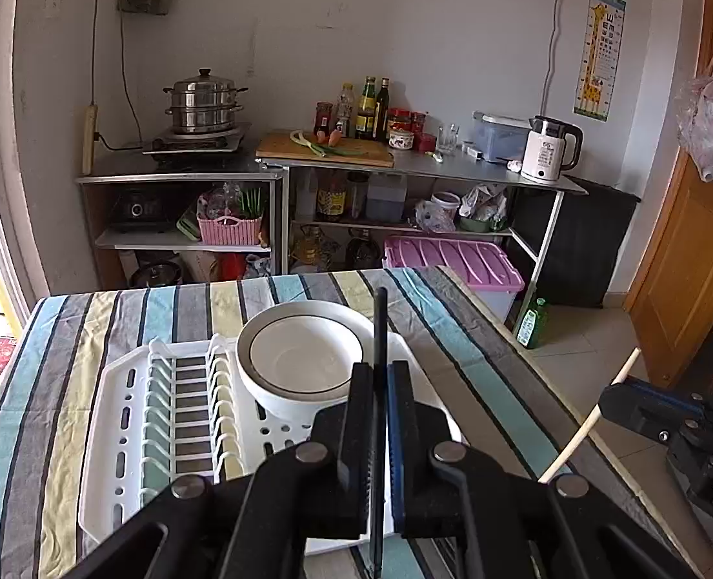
In this image, the depth of the white dish rack at column 126, row 408 is roughly 39 centimetres.
The table at column 61, row 331 sits 47 centimetres from the camera.
Measured from the camera, the white bowl at column 300, row 363 is 43 centimetres away.
The green bottle at column 532, row 324 is farther from the camera than the steamer pot at column 203, row 102 by 41 centimetres.
In this image, the depth of point column 474, row 246 is roughly 170 centimetres.
The distance from the camera to the kettle at column 552, row 147 is 121 centimetres.
